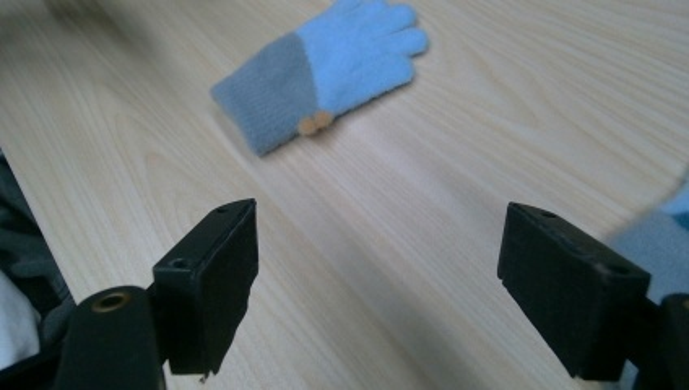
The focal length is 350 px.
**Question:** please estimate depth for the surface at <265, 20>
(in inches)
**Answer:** 9.8 in

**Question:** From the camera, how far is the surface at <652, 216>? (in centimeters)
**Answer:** 15.7 cm

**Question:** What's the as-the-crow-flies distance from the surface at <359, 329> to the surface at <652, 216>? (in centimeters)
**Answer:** 14.0 cm

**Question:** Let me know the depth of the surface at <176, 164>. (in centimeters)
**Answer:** 20.4 cm

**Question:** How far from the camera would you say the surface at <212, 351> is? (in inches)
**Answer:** 2.7 in

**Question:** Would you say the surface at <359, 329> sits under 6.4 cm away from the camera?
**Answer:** nope

